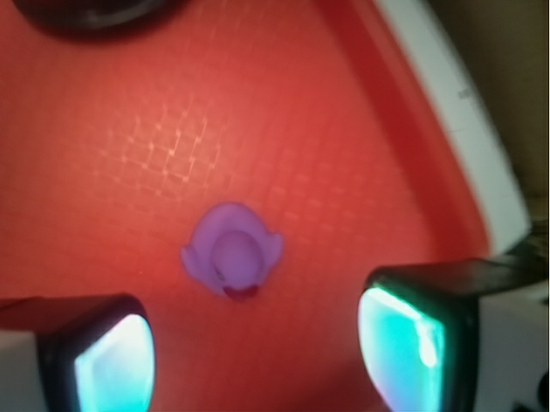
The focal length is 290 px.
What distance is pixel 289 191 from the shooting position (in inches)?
5.32

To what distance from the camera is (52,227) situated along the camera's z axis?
0.375 ft

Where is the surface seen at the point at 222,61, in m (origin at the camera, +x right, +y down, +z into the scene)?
(-0.025, -0.069, 0.133)

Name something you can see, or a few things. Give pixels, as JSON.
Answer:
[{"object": "tiny purple rubber duck", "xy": [231, 259]}]

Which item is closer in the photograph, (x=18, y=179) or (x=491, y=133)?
(x=18, y=179)

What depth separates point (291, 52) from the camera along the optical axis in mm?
139

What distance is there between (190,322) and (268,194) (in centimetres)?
6.7

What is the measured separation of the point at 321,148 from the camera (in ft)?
0.457

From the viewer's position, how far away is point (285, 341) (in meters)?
0.131

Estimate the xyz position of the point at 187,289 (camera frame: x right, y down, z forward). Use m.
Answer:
(-0.039, 0.037, 0.123)

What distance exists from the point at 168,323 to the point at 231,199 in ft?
0.204

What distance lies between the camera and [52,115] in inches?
4.59

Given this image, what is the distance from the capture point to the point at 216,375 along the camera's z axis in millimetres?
123

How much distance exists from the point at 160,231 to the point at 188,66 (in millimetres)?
78

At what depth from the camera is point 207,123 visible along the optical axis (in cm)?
13.0

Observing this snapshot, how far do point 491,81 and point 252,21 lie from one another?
0.131 m
